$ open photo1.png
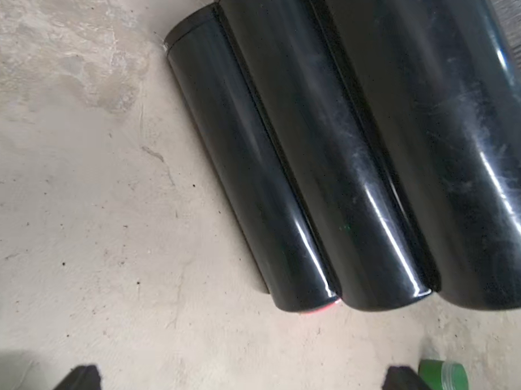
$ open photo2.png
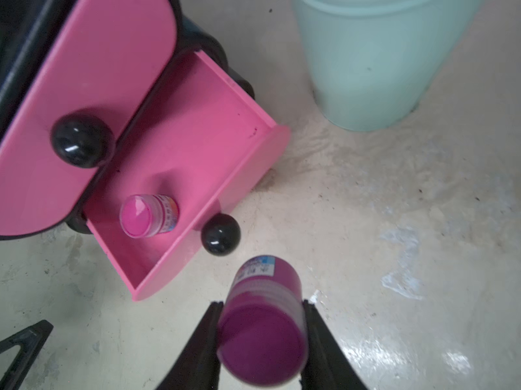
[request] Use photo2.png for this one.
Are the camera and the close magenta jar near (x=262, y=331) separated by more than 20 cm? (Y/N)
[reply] N.
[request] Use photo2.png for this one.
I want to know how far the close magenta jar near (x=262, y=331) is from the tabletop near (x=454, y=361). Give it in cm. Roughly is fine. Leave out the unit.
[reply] 21
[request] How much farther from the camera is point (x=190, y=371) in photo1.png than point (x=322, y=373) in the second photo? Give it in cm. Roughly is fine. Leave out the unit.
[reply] 17
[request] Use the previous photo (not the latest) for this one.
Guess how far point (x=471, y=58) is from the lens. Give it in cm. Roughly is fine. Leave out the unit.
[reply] 16
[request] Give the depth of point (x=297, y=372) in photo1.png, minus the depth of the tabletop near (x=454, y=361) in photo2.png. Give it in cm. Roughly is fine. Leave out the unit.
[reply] 11
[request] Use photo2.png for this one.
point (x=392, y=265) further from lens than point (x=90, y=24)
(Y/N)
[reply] Y.
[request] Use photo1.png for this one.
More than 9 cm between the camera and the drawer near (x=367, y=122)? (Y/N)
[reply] Y.
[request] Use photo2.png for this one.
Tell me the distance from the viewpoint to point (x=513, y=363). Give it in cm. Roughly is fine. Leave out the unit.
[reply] 17
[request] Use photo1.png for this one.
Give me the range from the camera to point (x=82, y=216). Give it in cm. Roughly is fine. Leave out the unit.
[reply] 21
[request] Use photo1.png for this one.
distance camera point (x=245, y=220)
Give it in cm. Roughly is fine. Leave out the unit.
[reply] 26
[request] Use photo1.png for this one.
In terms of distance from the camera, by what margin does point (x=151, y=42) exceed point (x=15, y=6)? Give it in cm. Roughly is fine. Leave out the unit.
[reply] 6
